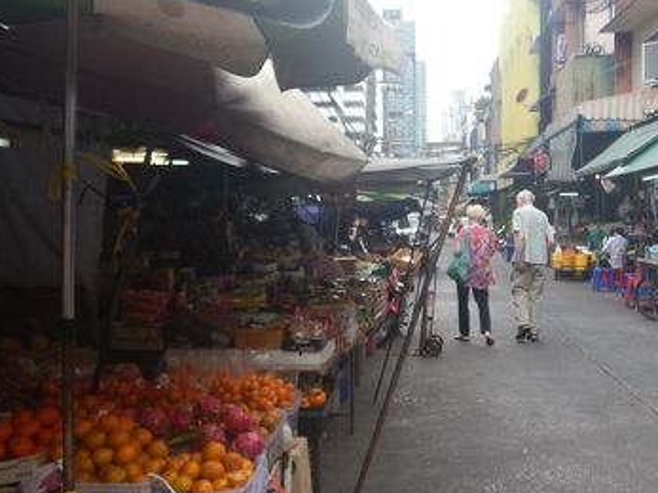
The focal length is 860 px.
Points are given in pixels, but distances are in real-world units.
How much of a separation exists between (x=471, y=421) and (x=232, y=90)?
354cm

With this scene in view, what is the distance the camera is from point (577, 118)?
2549 cm

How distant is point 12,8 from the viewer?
4524 millimetres

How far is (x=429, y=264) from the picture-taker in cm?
606

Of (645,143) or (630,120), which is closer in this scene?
(645,143)

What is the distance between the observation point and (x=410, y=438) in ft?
23.0

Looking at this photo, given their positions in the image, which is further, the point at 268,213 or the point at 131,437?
the point at 268,213

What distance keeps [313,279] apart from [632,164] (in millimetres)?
9103

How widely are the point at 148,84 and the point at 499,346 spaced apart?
7.56 meters

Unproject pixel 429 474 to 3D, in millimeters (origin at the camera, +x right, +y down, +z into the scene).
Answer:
(706, 1600, 6034)

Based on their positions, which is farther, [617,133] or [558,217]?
[558,217]

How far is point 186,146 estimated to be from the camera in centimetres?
775

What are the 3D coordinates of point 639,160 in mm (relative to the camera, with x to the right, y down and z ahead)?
(6194, -1717, 16936)

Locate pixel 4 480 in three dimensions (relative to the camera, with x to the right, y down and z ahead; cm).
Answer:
(-132, 95, 358)

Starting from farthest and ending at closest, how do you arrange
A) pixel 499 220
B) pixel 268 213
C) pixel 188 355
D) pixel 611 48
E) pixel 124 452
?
pixel 499 220 → pixel 611 48 → pixel 268 213 → pixel 188 355 → pixel 124 452

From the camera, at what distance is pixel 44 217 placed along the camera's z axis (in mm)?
7868

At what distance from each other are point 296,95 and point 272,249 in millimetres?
5036

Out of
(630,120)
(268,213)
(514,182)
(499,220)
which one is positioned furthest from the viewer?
(499,220)

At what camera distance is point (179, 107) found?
5975 mm

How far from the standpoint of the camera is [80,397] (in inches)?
182

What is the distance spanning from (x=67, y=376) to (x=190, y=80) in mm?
3013

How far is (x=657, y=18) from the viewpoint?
83.5ft

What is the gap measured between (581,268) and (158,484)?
72.6 feet
